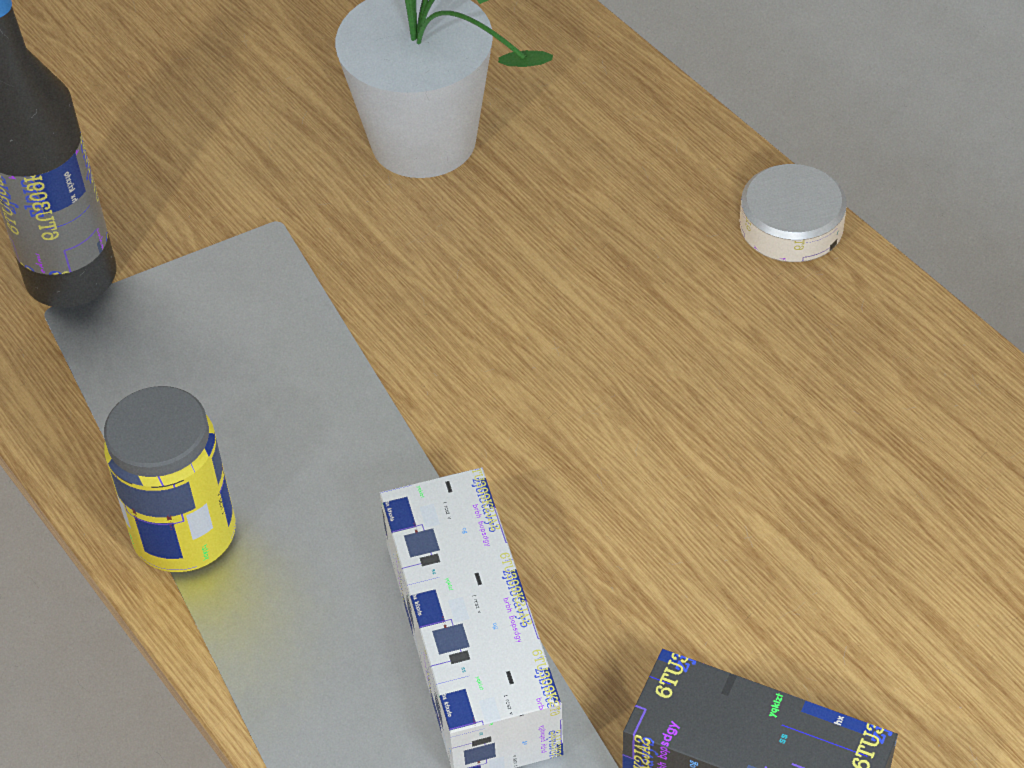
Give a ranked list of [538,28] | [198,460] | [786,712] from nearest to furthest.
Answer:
[786,712] → [198,460] → [538,28]

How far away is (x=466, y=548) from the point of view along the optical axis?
1.435 m

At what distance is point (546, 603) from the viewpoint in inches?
58.63

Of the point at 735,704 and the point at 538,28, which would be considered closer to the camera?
the point at 735,704

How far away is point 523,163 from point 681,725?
2.030 feet

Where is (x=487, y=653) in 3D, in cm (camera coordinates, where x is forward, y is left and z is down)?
(138.2, 1.6, 17.9)

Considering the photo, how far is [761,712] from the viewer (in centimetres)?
131.4

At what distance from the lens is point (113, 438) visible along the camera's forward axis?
142.8 centimetres

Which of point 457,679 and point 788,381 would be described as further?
point 788,381

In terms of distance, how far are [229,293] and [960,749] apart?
2.236ft

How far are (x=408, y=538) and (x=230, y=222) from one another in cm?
41.5

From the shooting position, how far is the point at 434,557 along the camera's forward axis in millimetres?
1432

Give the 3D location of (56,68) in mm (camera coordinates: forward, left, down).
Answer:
(1865, 409, -283)

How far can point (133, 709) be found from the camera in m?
2.254

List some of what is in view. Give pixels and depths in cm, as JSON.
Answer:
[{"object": "can", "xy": [792, 213], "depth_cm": 167.4}, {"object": "jar", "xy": [169, 478], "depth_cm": 142.6}]

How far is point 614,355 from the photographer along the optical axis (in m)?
1.632

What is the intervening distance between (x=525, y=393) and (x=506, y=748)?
33.0 cm

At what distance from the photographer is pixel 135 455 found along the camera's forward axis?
1.418 m
